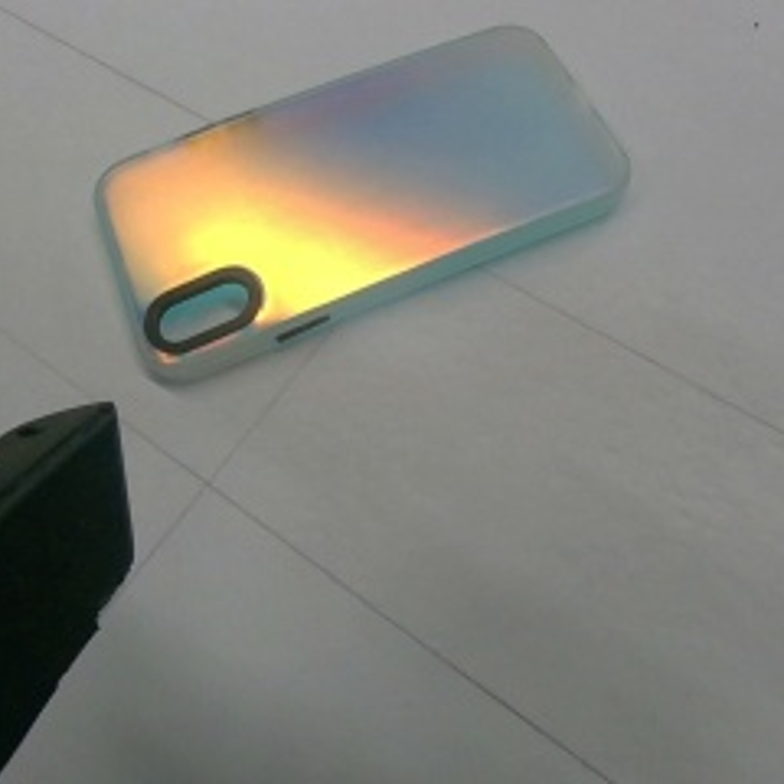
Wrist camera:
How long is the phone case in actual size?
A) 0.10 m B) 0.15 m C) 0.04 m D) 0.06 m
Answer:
B
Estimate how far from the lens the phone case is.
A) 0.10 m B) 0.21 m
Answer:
B
